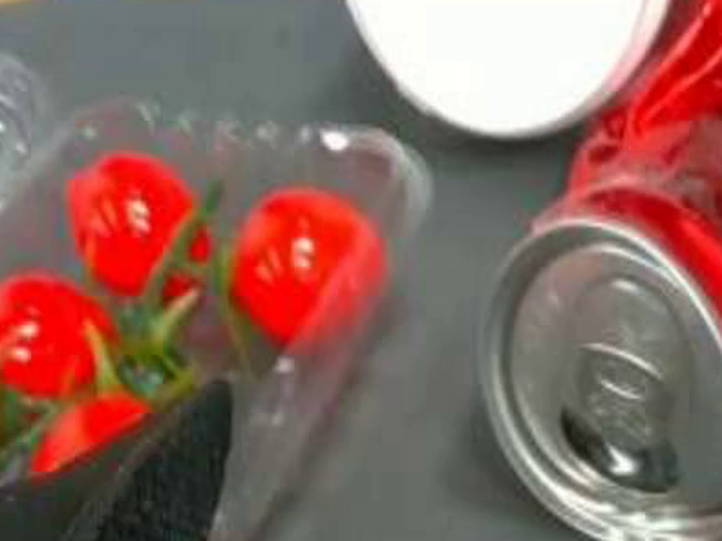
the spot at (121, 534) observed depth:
10.1 centimetres
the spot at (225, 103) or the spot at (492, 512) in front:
The spot at (492, 512)
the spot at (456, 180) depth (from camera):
24.7 centimetres
